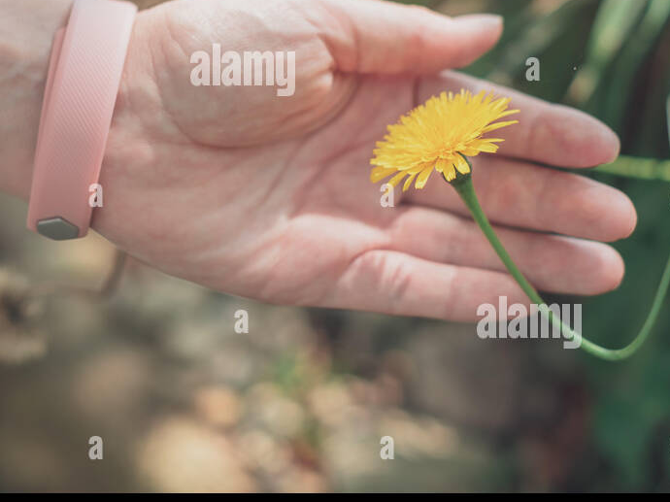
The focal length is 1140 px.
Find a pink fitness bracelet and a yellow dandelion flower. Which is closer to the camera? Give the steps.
Pink fitness bracelet: pixel (77, 113), depth ≈ 34.5 cm
Yellow dandelion flower: pixel (440, 138), depth ≈ 29.0 cm
Depths: 29.0 < 34.5
Closer to the camera: yellow dandelion flower
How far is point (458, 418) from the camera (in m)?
0.492
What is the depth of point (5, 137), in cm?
35.9
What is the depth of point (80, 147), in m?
0.345
